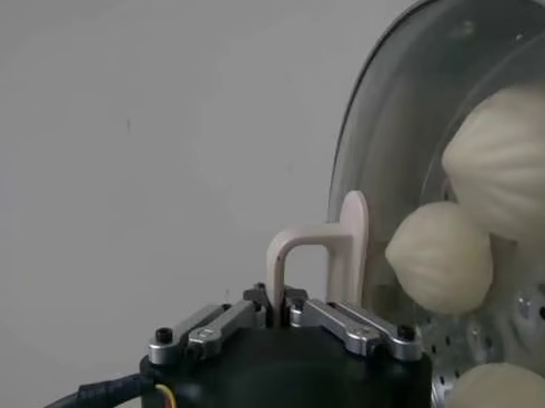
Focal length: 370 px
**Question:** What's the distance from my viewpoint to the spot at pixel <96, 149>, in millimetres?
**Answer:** 492 millimetres

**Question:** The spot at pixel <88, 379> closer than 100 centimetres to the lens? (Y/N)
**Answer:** Y

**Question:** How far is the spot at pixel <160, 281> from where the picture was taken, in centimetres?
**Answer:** 51.0 centimetres

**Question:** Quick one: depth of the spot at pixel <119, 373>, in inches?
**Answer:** 20.3 inches

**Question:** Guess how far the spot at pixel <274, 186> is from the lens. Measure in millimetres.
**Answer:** 510 millimetres

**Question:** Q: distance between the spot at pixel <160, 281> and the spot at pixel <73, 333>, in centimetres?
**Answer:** 15.0 centimetres

